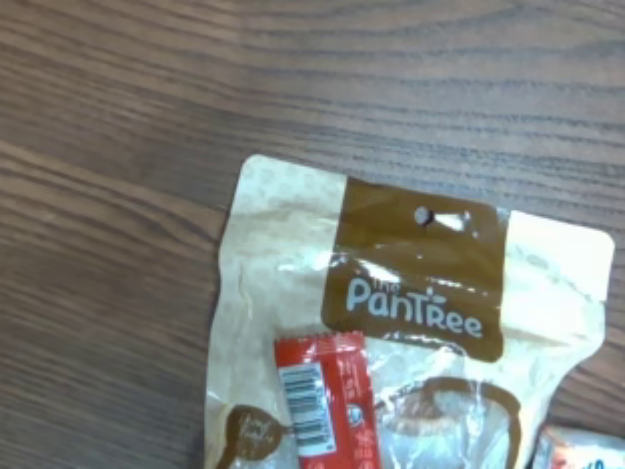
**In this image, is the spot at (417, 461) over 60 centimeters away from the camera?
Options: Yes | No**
No

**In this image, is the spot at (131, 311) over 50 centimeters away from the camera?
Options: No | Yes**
No

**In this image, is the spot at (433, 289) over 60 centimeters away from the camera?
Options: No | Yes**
No

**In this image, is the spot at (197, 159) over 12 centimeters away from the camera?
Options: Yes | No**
Yes

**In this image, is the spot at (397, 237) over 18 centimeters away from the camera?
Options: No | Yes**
Yes

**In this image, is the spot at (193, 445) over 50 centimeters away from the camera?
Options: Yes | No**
No

